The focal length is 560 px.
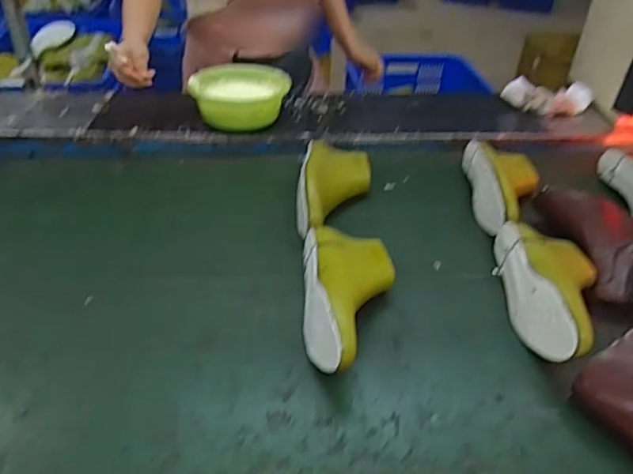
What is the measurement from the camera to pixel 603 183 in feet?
3.412

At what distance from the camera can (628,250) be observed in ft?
2.596

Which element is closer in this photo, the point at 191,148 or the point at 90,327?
the point at 90,327

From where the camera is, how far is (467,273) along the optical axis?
0.815 metres

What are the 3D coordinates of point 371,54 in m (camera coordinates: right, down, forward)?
(0.145, -0.481, 1.465)

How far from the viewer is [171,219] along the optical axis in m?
0.888

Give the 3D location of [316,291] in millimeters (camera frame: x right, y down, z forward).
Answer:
(0, 66, 675)

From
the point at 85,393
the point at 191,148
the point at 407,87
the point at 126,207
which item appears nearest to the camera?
the point at 85,393

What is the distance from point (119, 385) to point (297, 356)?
0.210 meters

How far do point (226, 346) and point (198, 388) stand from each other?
0.226 ft

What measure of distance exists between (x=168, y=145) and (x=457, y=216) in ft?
1.796

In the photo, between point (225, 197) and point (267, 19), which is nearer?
point (225, 197)

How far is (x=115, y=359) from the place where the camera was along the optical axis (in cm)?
66.7

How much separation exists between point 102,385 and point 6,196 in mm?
487

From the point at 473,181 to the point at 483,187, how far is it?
0.062 metres

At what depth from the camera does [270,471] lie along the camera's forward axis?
55.8cm

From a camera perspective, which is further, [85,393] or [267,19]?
[267,19]

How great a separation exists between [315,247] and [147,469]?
347mm

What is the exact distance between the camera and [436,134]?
108.6cm

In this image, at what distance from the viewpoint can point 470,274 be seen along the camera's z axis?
815 millimetres

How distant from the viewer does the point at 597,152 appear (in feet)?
3.472

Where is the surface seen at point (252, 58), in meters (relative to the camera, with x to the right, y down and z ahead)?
(-0.141, -0.390, 1.216)

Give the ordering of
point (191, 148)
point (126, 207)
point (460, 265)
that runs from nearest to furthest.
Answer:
point (460, 265) → point (126, 207) → point (191, 148)
